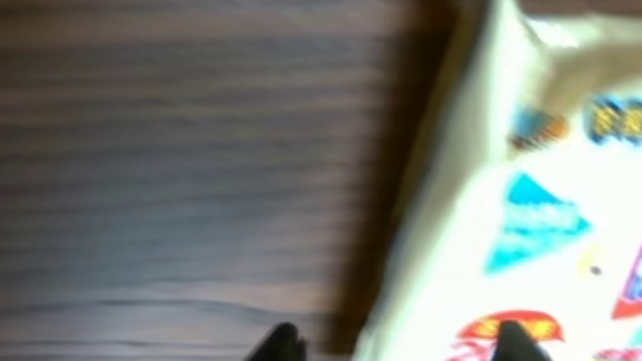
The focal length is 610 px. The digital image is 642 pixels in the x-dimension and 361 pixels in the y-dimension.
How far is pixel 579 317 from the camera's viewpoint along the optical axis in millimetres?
167

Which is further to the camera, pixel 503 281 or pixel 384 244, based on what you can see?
pixel 384 244

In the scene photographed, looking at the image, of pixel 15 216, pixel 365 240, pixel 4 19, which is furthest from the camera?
pixel 365 240

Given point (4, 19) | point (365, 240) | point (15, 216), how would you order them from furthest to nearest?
point (365, 240) > point (15, 216) > point (4, 19)

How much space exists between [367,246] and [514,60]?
0.074 m

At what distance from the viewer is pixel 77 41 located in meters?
0.140

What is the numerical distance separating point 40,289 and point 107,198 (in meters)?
0.031

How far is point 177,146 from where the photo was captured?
0.157 meters

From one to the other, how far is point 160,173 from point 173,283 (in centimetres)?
3.4

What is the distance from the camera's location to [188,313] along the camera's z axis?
0.181 m

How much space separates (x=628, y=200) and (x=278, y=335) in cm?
10.4

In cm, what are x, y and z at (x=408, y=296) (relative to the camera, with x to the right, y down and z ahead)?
(2.2, 2.9, 15.4)

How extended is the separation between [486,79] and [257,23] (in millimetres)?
57

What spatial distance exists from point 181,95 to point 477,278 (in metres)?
0.087

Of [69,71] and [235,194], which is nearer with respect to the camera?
[69,71]

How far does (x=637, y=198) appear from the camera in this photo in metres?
0.148

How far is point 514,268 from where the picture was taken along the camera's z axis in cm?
15.2

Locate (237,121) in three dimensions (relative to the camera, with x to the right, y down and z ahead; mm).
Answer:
(-21, -15, 158)

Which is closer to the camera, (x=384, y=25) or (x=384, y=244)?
(x=384, y=25)

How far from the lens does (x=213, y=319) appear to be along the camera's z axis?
0.184 m

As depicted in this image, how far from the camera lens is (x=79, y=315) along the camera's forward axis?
17.3 centimetres

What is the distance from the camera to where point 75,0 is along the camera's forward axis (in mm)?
136

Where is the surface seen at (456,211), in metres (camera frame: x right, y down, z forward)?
(0.032, 0.007, 0.141)
